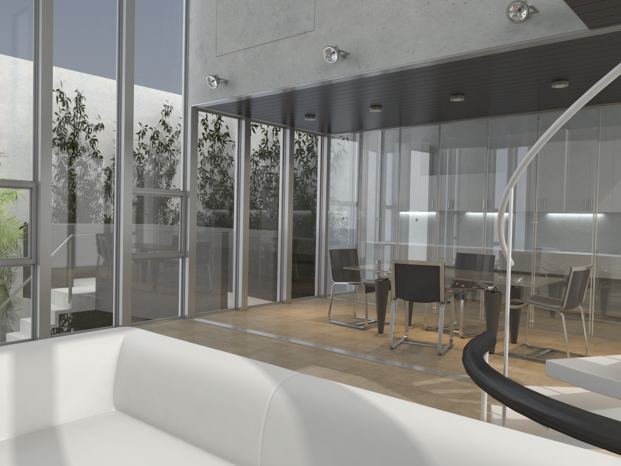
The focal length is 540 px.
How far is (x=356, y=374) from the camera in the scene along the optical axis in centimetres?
458

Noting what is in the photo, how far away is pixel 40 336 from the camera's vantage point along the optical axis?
17.8ft

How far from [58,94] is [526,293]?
5.89 m

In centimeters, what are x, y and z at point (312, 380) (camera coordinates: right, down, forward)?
(1, 55, 200)

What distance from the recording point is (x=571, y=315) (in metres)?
6.46

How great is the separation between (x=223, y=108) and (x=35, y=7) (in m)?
2.31

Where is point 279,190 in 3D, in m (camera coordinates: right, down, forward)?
(-0.48, -0.65, 8.18)

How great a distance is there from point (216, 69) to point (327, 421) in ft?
17.8

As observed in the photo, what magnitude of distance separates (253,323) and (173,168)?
2.17 metres

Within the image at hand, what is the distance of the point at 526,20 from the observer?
408cm

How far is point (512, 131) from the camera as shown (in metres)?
6.89

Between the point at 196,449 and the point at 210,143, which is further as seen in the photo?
the point at 210,143

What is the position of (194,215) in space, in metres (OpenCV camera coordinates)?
(-1.48, -0.23, 6.84)

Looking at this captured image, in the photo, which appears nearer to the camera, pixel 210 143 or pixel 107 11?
pixel 107 11

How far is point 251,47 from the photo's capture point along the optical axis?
6.03 meters

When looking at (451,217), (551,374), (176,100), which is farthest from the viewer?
(451,217)

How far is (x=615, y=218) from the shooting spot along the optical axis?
6156mm

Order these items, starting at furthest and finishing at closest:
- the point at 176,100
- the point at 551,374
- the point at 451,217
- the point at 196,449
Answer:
the point at 451,217
the point at 176,100
the point at 196,449
the point at 551,374

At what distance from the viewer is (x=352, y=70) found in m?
5.14

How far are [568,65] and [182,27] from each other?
4506 millimetres

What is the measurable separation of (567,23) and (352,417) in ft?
11.4

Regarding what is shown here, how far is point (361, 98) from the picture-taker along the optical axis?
615cm

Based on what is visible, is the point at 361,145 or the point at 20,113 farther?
the point at 361,145
